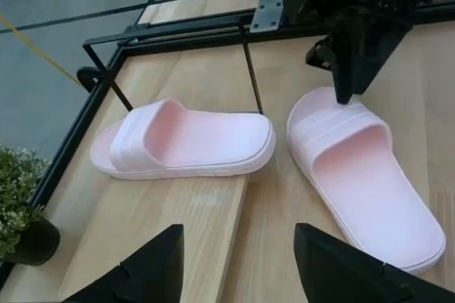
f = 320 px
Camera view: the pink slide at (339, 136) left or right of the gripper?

Right

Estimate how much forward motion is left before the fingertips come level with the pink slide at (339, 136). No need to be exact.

Approx. 10 inches

